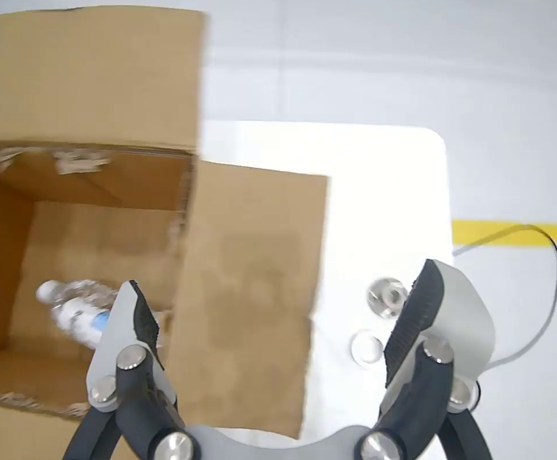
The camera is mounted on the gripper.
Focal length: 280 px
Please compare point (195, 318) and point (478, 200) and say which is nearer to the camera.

Point (195, 318).

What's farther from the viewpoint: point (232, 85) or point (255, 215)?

Point (232, 85).

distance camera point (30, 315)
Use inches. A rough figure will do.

15 inches.

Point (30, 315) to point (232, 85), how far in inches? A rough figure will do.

41 inches.

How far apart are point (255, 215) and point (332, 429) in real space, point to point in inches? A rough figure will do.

12 inches.

